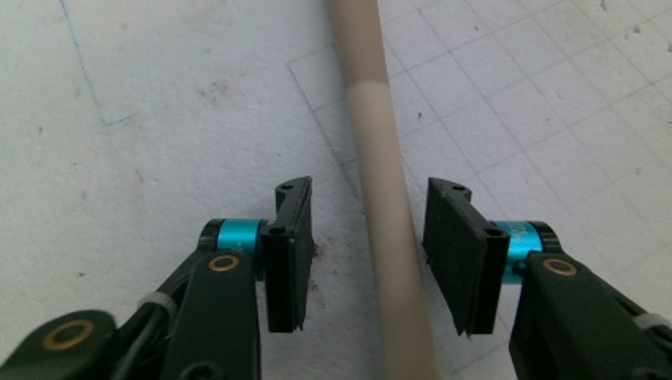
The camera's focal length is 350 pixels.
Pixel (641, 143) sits 0.121 m from the camera.
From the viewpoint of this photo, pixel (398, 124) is 0.125 m away.
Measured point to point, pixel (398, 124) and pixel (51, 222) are 0.124 m apart.
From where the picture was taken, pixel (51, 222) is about 0.115 m away.
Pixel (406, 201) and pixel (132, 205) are 0.092 m apart.
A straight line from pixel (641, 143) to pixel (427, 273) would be 0.096 m long.
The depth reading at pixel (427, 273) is 0.094 m.
